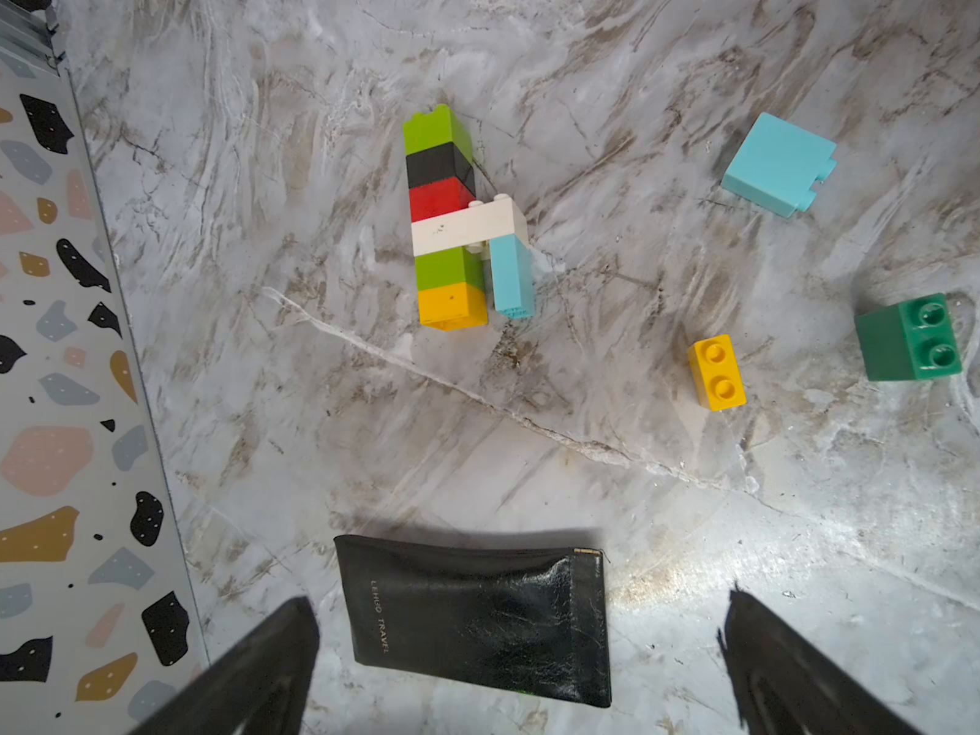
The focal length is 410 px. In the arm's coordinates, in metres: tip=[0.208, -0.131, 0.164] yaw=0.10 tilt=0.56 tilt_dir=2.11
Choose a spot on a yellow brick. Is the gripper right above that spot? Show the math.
Yellow brick: at (718, 372)
Spot straight below the gripper: (589, 478)
Gap right in the image ≈ 0.065 m
Gap up in the image ≈ 0.058 m
Image right, in the arm's axes = (cos(yaw), sin(yaw)) = (cos(0.10), sin(0.10)) = (0.995, 0.100)
Image up, in the arm's axes = (-sin(yaw), cos(yaw)) = (-0.100, 0.995)
Move = gap right × image right + gap up × image up = 0.065 × (0.995, 0.100) + 0.058 × (-0.100, 0.995) = (0.059, 0.064) m
New position = tip + move = (0.208, -0.131) + (0.059, 0.064) = (0.267, -0.067) m
Length of the move = √(0.059² + 0.064²) = 0.087 m
Lined up (within 0.02 m)? 0.087 ≥ 0.02, so no
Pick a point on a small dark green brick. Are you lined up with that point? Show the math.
Small dark green brick: at (908, 337)
Spot straight below the gripper: (589, 478)
Gap right in the image ≈ 0.141 m
Gap up in the image ≈ 0.070 m
Image right, in the arm's axes = (cos(yaw), sin(yaw)) = (cos(0.10), sin(0.10)) = (0.995, 0.100)
Image up, in the arm's axes = (-sin(yaw), cos(yaw)) = (-0.100, 0.995)
Move = gap right × image right + gap up × image up = 0.141 × (0.995, 0.100) + 0.070 × (-0.100, 0.995) = (0.133, 0.084) m
New position = tip + move = (0.208, -0.131) + (0.133, 0.084) = (0.341, -0.047) m
Length of the move = √(0.133² + 0.084²) = 0.157 m
Lined up (within 0.02 m)? 0.157 ≥ 0.02, so no
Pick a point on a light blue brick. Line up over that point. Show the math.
Light blue brick: at (778, 164)
Spot straight below the gripper: (589, 478)
Gap right in the image ≈ 0.099 m
Gap up in the image ≈ 0.157 m
Image right, in the arm's axes = (cos(yaw), sin(yaw)) = (cos(0.10), sin(0.10)) = (0.995, 0.100)
Image up, in the arm's axes = (-sin(yaw), cos(yaw)) = (-0.100, 0.995)
Move = gap right × image right + gap up × image up = 0.099 × (0.995, 0.100) + 0.157 × (-0.100, 0.995) = (0.083, 0.166) m
New position = tip + move = (0.208, -0.131) + (0.083, 0.166) = (0.291, 0.035) m
Length of the move = √(0.083² + 0.166²) = 0.186 m
Already lined up (within 0.02 m)? 0.186 ≥ 0.02, so no
